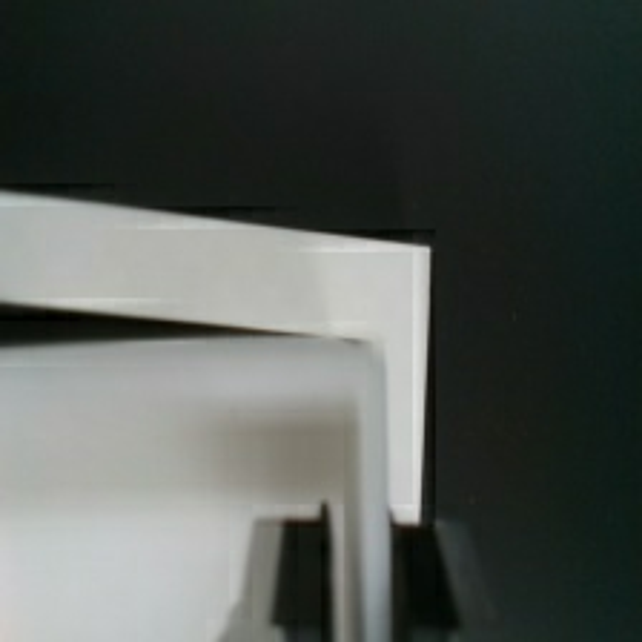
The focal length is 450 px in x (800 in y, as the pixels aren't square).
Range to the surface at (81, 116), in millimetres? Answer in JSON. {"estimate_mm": 175}
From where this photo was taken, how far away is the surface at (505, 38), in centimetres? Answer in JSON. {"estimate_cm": 18.9}
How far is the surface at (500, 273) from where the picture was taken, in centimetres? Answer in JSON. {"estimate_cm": 19.3}
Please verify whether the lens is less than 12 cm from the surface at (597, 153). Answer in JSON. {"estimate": false}
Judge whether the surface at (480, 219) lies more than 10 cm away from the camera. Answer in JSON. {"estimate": true}
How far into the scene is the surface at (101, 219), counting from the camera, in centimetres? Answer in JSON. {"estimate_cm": 15.3}
